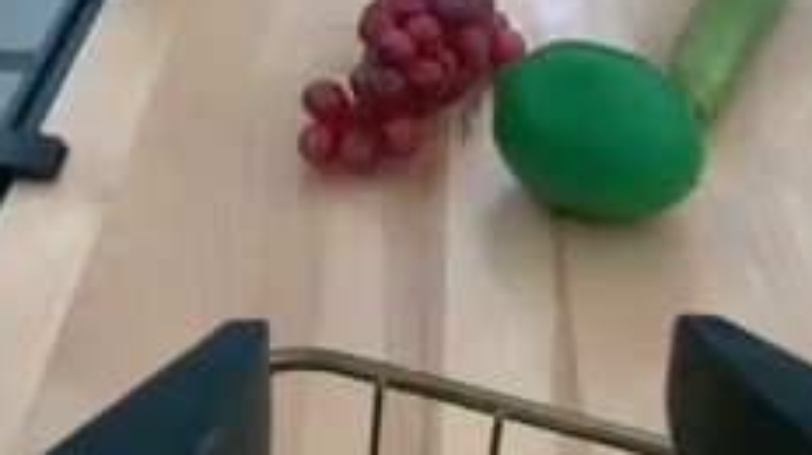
Viewed in portrait after an anticlockwise quarter-turn, does the cucumber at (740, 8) lie toward the top or bottom? Format: JSON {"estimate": "top"}
If the green lime-like fruit at (600, 138) and the cucumber swapped places, on which side of the green lime-like fruit at (600, 138) would the cucumber then be in the image, right or left? Format: JSON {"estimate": "left"}
In a NumPy image array indexed as img[row, col] with row 0 at the top, is the row index of the green lime-like fruit at (600, 138) larger than that of the cucumber? Format: JSON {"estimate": "yes"}
If the camera were level and pointing due south, would the green lime-like fruit at (600, 138) be toward the west or east? Format: JSON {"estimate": "west"}
